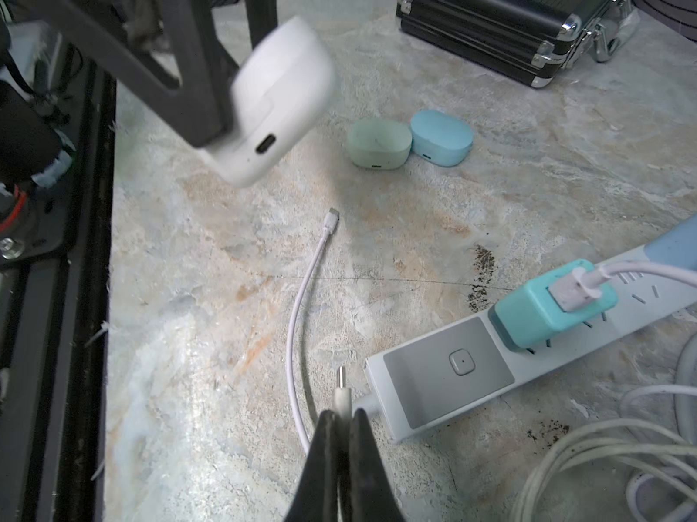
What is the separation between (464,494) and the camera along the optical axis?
17.3 cm

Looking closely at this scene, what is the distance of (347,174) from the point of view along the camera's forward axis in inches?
10.95

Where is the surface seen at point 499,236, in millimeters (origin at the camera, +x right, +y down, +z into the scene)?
(127, -19, 252)

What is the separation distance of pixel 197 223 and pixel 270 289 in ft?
0.30

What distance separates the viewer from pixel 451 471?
177 mm

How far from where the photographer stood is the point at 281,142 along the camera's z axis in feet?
0.31

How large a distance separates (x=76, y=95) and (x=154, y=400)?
335mm

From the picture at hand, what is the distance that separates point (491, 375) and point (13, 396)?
0.30 metres

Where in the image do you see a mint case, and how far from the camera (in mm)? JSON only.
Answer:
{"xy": [378, 144], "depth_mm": 262}

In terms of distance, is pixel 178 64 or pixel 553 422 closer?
pixel 178 64

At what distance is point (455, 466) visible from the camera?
17.8 centimetres

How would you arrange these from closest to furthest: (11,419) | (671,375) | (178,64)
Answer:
(178,64)
(11,419)
(671,375)

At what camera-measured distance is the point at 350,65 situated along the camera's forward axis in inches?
14.29

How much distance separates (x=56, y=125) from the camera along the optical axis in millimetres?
290

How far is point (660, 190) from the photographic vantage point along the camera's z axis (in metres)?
0.28

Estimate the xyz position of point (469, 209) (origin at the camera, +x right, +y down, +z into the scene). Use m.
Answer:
(0.106, -0.043, 0.264)

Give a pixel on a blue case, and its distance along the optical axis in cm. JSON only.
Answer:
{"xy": [441, 137], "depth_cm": 26.9}

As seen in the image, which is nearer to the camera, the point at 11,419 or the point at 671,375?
the point at 11,419

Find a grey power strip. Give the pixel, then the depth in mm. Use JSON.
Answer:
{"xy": [433, 375], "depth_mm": 171}

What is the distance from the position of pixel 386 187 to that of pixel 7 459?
1.029ft

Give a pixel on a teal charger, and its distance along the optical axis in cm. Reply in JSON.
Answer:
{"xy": [551, 306], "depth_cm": 14.4}
